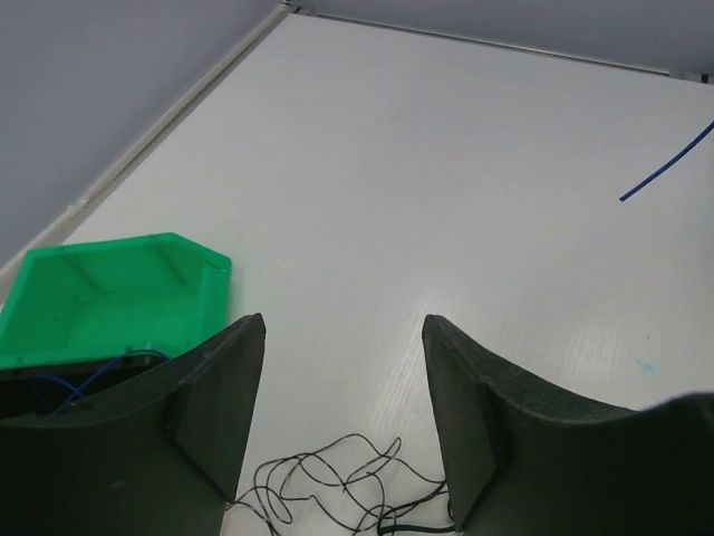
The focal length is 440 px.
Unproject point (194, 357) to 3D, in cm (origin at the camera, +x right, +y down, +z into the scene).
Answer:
(-3.8, 1.9, 10.1)

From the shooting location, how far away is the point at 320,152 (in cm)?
56.5

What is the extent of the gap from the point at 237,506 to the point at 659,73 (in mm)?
764

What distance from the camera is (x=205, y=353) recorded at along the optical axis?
4.11 inches

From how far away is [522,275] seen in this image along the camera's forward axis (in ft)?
1.447

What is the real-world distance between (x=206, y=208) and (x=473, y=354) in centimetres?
48.5

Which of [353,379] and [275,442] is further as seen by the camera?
[353,379]

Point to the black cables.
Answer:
[335,481]

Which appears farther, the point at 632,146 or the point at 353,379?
the point at 632,146

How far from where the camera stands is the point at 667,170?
502 mm

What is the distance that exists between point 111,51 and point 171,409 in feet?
2.024

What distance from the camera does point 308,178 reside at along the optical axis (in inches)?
21.29

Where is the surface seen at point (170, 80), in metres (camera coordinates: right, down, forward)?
(-0.279, -0.284, 0.635)

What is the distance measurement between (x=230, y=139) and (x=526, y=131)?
39.2cm

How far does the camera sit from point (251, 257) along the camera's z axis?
0.481 metres

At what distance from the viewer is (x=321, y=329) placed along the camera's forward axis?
0.426 m

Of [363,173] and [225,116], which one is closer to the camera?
[363,173]

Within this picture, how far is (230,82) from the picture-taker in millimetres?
669
